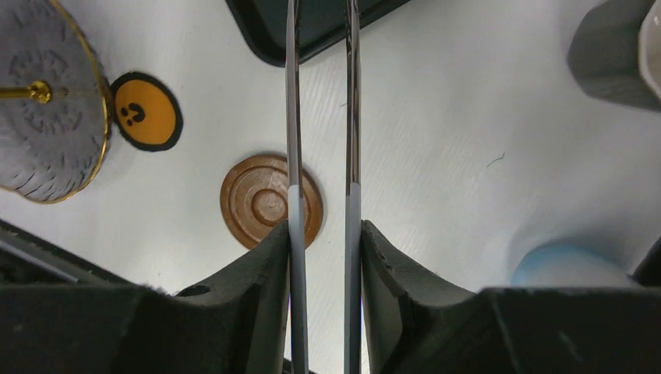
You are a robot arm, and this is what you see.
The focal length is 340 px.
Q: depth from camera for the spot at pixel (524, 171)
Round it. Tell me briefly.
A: About 0.28m.
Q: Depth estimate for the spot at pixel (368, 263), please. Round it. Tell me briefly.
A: About 0.11m.
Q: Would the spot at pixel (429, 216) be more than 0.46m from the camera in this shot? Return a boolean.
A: false
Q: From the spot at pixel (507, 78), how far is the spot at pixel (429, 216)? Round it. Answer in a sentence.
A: That's roughly 0.13m.
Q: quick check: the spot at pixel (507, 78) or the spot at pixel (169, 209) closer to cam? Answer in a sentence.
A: The spot at pixel (507, 78) is nearer.
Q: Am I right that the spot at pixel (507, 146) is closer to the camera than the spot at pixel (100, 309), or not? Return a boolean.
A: false
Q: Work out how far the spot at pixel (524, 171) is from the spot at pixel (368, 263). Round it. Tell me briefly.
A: 0.23m
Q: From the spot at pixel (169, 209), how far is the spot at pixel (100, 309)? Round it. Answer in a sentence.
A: My estimate is 0.39m.
